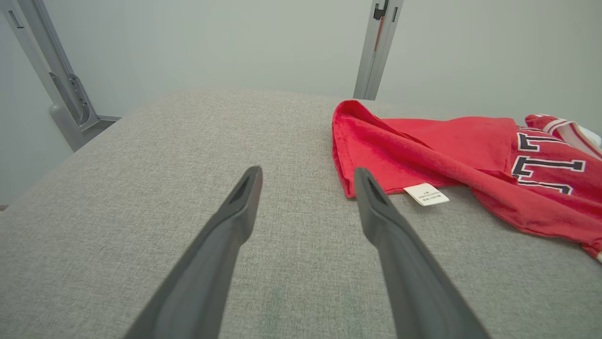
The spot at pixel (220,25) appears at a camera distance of 63.7cm.
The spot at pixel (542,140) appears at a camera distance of 25.4cm.
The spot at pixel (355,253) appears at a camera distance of 17.9cm.
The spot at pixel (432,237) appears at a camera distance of 19.2cm.
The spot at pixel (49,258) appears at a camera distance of 16.1cm.
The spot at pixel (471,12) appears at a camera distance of 56.1cm.
